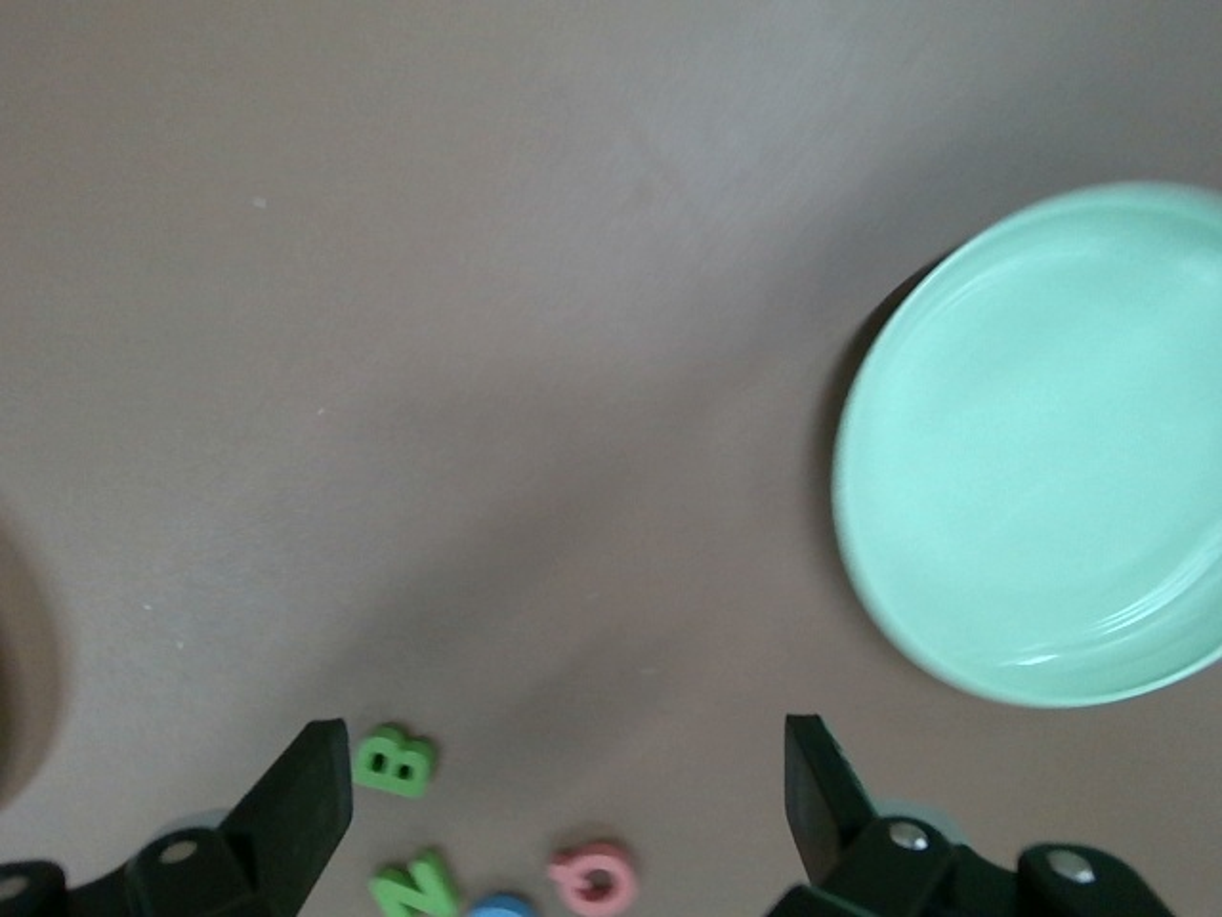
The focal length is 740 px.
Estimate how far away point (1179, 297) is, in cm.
28.7
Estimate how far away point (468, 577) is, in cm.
30.8
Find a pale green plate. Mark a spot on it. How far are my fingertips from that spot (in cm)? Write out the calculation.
Where the fingertips would meet: pixel (566, 730), depth ~ 16.4 cm
Pale green plate: pixel (1041, 442), depth ~ 29.9 cm
Ahead = object depth - fingertip depth = 29.9 - 16.4 = 13.5 cm
Right of the fingertips ~ 18.5 cm
Down from the fingertips ~ -6.8 cm
Straight-line distance = sqrt(ahead**2 + right**2 + down**2) = sqrt(13.5**2 + 18.5**2 + (-6.8)**2) = 23.9 cm
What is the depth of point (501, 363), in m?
0.292
